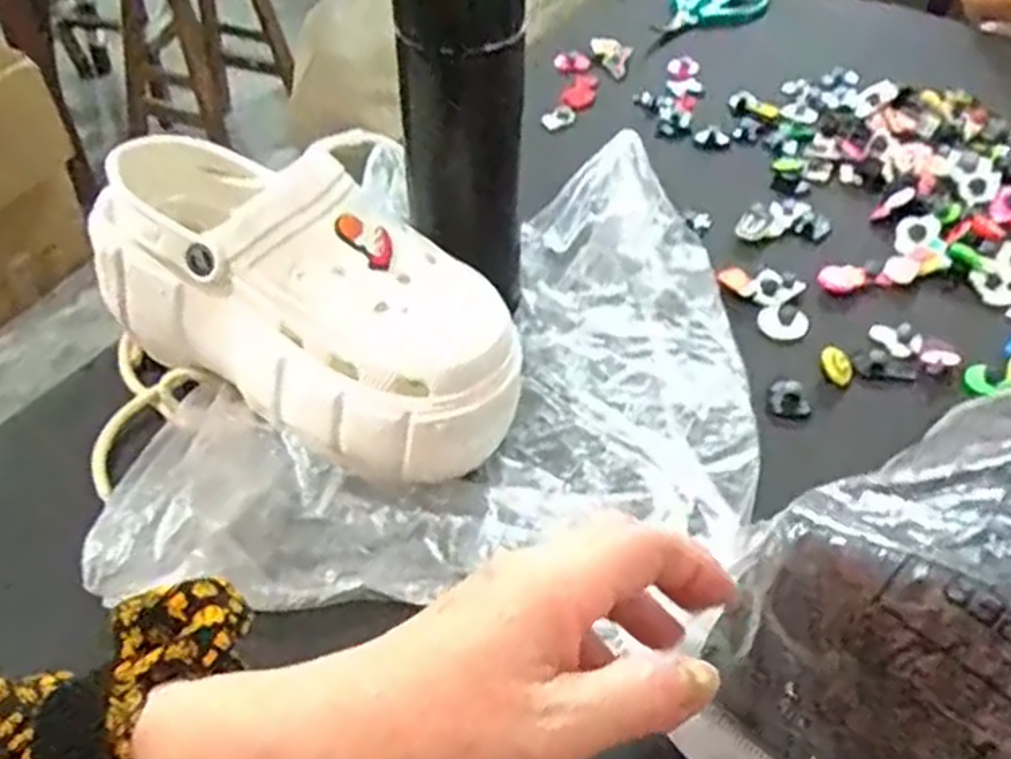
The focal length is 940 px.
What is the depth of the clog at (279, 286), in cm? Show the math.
Opposite edges: (105, 160), (520, 395)
Actual size ≈ 24.3 cm
Size in the image = √((520 − 105)² + (395 − 160)²) = 477 px
Distance from the camera = focal length × actual size / size in the image = 940 × 24.3 / 477 = 47.9 cm
